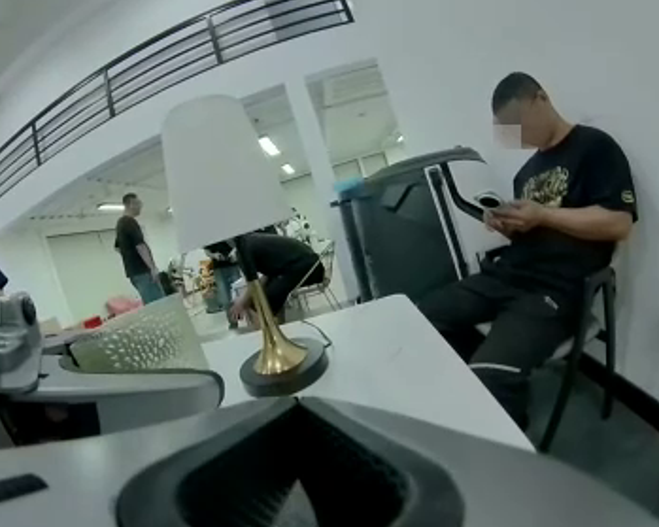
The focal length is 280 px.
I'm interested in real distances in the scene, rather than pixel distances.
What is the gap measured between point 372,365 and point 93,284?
22.677 feet

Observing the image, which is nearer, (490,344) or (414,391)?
(414,391)

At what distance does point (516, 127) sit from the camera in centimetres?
80.4

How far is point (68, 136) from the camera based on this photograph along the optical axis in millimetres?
2701

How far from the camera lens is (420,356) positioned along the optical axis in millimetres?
354

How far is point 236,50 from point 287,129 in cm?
156.1

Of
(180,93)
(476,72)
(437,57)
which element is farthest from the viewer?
(180,93)

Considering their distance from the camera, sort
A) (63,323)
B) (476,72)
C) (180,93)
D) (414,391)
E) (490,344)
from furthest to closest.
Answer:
(63,323)
(180,93)
(476,72)
(490,344)
(414,391)

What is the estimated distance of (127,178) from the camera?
3.703 metres

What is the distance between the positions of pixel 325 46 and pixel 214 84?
3.990 ft

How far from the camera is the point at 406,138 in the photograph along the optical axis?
7.951 feet

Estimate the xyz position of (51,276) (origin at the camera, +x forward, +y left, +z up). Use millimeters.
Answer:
(3927, 5193, -249)

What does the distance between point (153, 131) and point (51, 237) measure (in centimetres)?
387.8

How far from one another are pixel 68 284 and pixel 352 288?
18.225 feet

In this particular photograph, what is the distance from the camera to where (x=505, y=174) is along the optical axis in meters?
1.263

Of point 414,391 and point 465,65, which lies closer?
point 414,391

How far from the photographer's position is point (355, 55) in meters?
2.502

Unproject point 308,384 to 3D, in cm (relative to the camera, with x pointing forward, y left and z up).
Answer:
(35.4, 2.5, -15.7)

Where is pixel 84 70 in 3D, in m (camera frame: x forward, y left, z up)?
(2.582, 3.229, 2.660)

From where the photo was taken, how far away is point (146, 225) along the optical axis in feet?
19.508

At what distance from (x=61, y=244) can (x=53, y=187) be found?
2.396 metres

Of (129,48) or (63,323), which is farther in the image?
(63,323)

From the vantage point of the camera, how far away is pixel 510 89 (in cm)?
77.6
